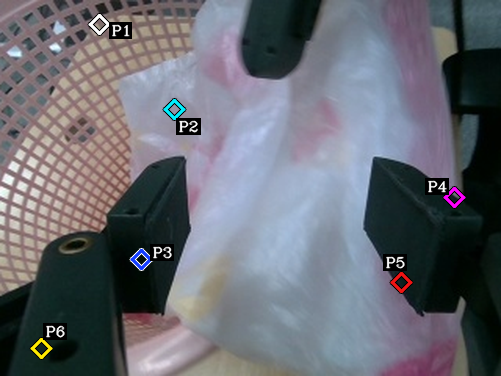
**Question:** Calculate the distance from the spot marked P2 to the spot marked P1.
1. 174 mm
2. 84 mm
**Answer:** 2

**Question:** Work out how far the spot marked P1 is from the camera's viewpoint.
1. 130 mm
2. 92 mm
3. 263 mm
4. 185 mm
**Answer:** 3

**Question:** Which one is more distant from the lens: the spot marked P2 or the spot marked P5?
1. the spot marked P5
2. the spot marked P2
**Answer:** 2

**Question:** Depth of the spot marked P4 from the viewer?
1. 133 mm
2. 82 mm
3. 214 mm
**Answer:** 2

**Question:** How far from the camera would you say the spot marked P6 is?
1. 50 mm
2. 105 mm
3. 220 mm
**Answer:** 1

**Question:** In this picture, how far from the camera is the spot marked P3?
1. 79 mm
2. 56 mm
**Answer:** 1

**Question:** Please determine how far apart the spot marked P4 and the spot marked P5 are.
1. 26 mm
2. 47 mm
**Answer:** 1

